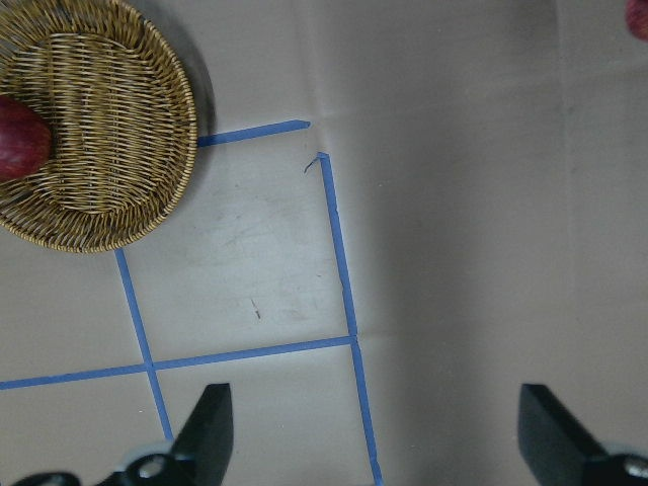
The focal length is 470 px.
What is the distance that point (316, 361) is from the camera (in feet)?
1.697

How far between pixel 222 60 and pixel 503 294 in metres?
0.371

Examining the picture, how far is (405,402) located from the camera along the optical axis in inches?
20.61

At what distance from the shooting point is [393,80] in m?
0.454

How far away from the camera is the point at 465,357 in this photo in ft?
1.672

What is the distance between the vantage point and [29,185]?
0.473 metres

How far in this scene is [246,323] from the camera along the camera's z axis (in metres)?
0.511

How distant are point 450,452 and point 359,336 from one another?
0.571 feet

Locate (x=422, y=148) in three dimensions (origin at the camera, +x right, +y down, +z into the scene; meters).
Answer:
(0.094, -0.093, 0.466)

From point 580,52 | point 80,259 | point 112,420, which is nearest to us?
point 580,52

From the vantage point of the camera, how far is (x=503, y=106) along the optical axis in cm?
45.6

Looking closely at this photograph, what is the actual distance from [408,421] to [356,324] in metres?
0.130

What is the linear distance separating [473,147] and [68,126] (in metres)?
0.401

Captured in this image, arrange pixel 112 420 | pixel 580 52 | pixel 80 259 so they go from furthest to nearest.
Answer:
pixel 112 420 > pixel 80 259 > pixel 580 52

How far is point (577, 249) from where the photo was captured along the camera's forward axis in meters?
0.482

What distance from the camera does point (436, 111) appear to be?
1.504 ft

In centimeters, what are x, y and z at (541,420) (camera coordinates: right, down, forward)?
(5.9, 4.9, 12.9)

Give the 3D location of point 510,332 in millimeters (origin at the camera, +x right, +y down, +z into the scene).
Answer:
(195, 97, 502)

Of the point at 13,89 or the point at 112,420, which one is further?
the point at 112,420

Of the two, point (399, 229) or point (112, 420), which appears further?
point (112, 420)

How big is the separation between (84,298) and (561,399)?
0.535m

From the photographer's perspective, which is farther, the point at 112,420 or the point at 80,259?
the point at 112,420

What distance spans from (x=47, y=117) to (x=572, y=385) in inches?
24.17
